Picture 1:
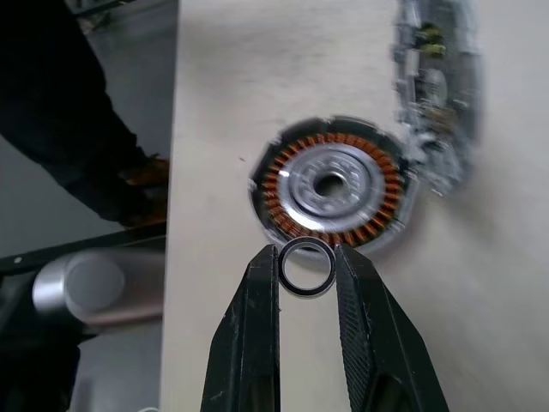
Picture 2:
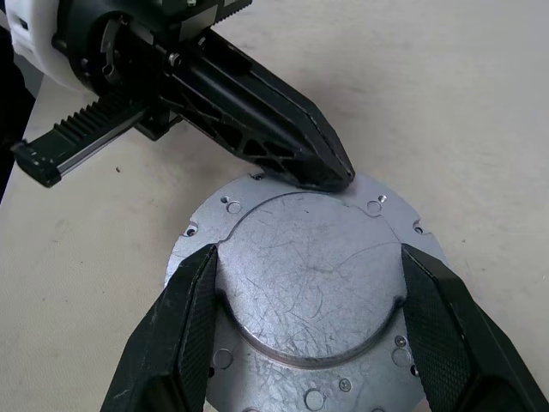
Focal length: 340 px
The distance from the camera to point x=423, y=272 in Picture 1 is 17.1 cm.
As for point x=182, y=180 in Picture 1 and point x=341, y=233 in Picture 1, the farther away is point x=182, y=180 in Picture 1.
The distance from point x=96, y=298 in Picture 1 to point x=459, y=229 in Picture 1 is 33.9 cm.
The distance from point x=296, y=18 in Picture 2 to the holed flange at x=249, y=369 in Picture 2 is 24.6 cm.
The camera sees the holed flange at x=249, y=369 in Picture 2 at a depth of 8.7 cm.
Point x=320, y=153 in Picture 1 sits 19.5 cm from the camera.
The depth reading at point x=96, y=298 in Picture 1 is 34.8 cm.
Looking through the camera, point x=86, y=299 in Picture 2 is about 13.8 cm away.
